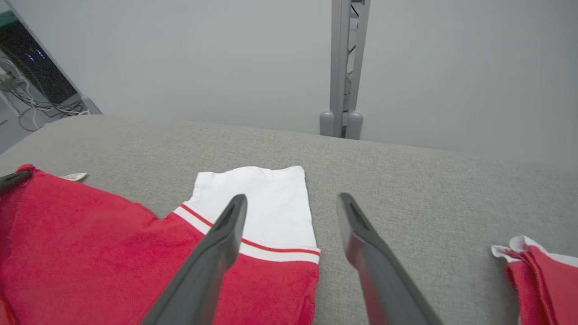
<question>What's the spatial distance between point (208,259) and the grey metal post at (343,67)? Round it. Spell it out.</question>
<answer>Fifty centimetres.</answer>
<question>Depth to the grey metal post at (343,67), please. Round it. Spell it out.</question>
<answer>Forty-eight centimetres.</answer>
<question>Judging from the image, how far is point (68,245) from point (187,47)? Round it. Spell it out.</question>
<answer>Fifty centimetres.</answer>
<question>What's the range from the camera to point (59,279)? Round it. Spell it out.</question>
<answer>Twenty-one centimetres.</answer>
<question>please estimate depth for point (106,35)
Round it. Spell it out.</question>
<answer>Fifty-nine centimetres.</answer>
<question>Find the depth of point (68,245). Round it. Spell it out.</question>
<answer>Twenty-three centimetres.</answer>
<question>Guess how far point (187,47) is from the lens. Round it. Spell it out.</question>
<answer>Fifty-five centimetres.</answer>
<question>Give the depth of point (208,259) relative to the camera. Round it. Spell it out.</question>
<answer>Seven centimetres.</answer>
